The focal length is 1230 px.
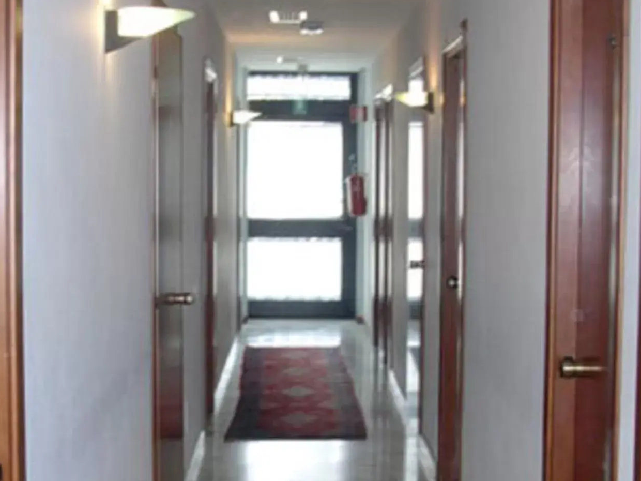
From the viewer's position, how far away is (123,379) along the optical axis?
12.2 ft

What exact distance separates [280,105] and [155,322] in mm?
8586

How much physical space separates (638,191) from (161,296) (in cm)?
237

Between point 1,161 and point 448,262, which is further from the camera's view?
point 448,262

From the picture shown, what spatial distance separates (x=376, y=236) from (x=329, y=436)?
364 centimetres

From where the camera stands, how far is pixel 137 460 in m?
4.07

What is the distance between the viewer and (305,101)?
42.5 feet

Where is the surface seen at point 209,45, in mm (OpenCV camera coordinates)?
(-688, -1203, 7646)

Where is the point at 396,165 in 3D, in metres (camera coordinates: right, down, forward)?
(0.57, -0.56, 9.14)

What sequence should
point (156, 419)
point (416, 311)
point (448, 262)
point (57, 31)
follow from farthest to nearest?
point (416, 311)
point (448, 262)
point (156, 419)
point (57, 31)

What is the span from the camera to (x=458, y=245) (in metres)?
5.65

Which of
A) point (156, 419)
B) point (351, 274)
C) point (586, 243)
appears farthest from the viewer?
point (351, 274)

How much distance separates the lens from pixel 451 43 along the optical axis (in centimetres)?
589

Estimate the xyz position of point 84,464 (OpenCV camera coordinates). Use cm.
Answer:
(-60, 57, 309)

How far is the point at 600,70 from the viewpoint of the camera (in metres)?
3.36

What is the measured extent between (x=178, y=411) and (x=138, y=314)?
52.9 inches

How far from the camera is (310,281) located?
1325cm

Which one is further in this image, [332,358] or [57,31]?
[332,358]

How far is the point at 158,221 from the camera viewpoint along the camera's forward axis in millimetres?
4575

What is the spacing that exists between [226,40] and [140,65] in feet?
18.2

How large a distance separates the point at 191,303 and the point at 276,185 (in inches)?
325

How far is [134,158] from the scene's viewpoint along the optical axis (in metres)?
4.01
